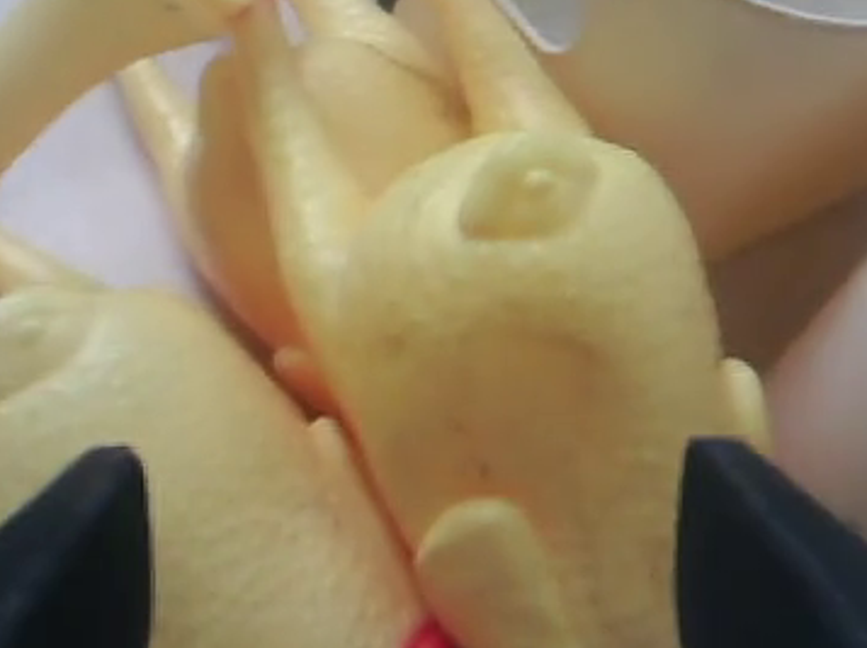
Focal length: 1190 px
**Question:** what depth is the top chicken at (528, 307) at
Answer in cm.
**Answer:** 22.4 cm

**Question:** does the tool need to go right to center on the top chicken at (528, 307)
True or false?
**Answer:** true

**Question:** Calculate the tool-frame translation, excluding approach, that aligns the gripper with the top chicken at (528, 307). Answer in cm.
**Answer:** right by 2.3 cm, down by 2.4 cm

